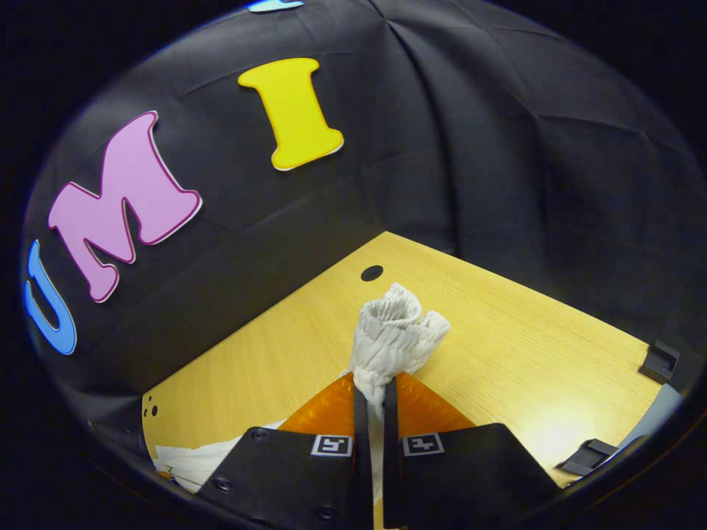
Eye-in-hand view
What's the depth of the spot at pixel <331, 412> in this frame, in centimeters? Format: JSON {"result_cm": 9.1}
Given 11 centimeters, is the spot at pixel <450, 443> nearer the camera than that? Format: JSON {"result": true}
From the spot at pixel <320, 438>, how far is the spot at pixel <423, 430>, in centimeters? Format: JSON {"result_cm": 4.0}
